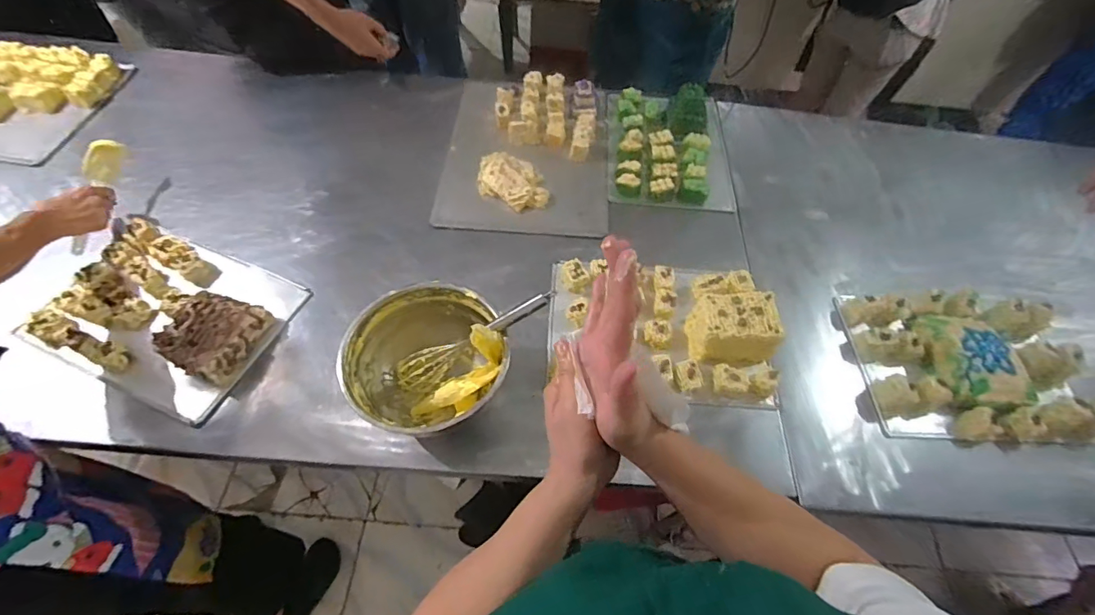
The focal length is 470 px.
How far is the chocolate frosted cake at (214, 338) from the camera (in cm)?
70.0
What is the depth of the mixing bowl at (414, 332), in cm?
64.9
